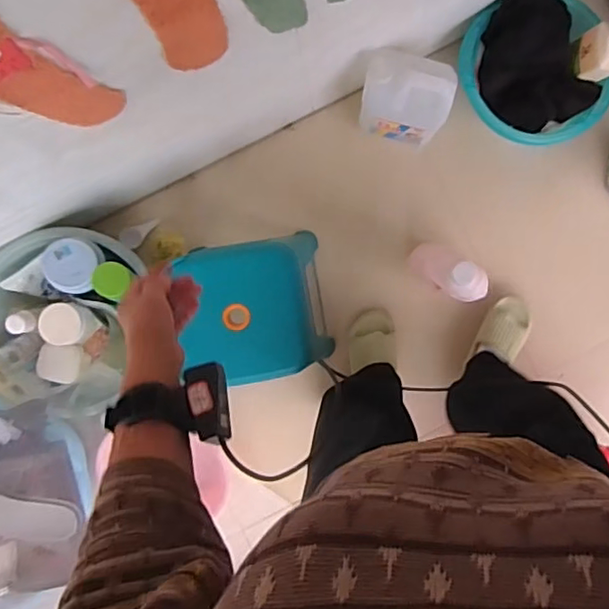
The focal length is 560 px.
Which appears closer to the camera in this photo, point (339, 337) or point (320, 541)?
point (320, 541)

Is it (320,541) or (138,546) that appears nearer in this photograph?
(320,541)

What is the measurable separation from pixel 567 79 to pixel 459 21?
0.824 feet

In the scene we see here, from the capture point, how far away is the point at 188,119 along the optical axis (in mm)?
1029

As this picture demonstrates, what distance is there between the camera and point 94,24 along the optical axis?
619mm

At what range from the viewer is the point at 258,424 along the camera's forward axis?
1.266 meters

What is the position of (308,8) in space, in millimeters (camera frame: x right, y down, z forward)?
(10, -415, 767)

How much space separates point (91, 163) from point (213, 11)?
19.32 inches

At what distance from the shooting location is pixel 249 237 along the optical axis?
131.6 cm

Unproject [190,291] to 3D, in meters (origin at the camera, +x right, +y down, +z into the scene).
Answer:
(-0.122, -0.017, 0.641)

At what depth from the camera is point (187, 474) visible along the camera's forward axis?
50.1 cm

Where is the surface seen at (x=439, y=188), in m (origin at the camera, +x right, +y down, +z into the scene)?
(0.313, -0.266, 1.227)

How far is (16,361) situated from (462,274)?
3.055 ft

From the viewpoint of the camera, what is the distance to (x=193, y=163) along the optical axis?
1.256m

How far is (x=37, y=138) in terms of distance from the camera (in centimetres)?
95.9

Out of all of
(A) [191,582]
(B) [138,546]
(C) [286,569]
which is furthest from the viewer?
(B) [138,546]

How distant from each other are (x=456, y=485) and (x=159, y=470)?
268 mm

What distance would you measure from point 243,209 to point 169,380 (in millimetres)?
838

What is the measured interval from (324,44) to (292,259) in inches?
14.57

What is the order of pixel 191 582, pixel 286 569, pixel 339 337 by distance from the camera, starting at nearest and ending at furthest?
1. pixel 286 569
2. pixel 191 582
3. pixel 339 337

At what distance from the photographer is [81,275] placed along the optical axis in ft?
3.796

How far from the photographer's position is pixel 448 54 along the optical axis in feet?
3.805
